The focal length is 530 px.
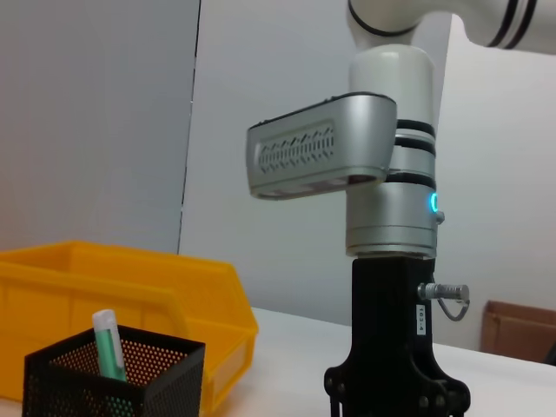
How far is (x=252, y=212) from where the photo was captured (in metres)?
0.886

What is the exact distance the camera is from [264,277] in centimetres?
89.1

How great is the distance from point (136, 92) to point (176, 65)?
119mm

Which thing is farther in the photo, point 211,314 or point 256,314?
point 256,314

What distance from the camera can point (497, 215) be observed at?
272.8 cm

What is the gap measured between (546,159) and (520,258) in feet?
1.683

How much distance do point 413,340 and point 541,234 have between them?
2.684 m

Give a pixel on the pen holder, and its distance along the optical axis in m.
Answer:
(172, 391), 0.288 m

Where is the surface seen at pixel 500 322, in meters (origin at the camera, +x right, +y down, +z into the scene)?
(1.045, 0.511, 2.445)

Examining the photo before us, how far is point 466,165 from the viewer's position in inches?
107.27

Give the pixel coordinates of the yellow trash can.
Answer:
(175,287)

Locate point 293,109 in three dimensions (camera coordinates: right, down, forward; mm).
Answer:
(34, -167, 865)

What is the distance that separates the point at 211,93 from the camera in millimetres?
880

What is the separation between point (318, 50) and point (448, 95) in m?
2.038

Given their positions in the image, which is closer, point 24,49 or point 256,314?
point 24,49

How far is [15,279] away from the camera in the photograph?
433 millimetres

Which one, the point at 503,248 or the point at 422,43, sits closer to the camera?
the point at 422,43

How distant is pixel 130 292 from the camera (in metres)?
0.408

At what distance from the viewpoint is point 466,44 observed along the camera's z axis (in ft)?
8.692
